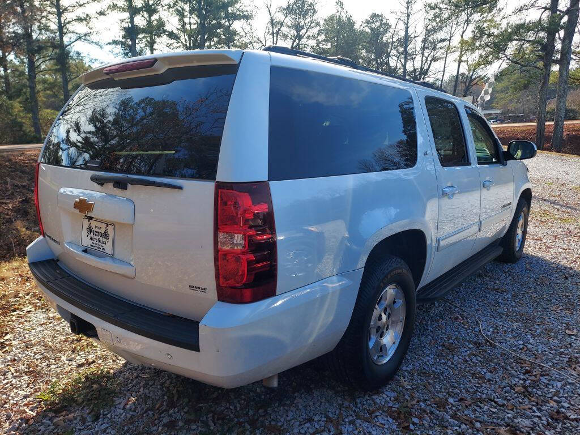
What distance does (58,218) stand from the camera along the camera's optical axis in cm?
252

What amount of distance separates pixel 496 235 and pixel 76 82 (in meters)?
38.5

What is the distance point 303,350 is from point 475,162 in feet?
8.69

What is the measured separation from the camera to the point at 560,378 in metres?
2.85

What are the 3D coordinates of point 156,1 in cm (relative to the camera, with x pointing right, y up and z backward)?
(-968, 1568, -2917)

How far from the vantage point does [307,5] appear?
38.4m

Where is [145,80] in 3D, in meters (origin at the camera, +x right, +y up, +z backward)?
(-0.80, 0.76, -2.22)

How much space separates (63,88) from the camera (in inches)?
1177

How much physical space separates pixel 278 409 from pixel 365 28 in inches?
1886

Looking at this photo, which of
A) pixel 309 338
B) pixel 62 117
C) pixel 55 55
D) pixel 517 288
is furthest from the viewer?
pixel 55 55

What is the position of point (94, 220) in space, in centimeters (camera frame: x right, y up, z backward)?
(-109, -2, -224)

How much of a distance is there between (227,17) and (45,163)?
3198cm

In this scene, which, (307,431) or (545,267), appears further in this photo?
(545,267)

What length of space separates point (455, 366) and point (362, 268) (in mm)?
1304

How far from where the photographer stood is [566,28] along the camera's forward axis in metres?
20.1

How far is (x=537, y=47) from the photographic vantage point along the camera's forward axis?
21828 millimetres

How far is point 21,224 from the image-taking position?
6363 millimetres

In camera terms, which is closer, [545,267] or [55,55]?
[545,267]

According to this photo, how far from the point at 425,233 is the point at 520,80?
2609cm

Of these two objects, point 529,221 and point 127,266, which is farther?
point 529,221

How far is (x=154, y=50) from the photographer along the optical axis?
31547 mm

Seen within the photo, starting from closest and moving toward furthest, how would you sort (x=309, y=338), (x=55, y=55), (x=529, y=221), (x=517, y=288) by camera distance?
(x=309, y=338)
(x=517, y=288)
(x=529, y=221)
(x=55, y=55)

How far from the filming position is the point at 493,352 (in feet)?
10.4
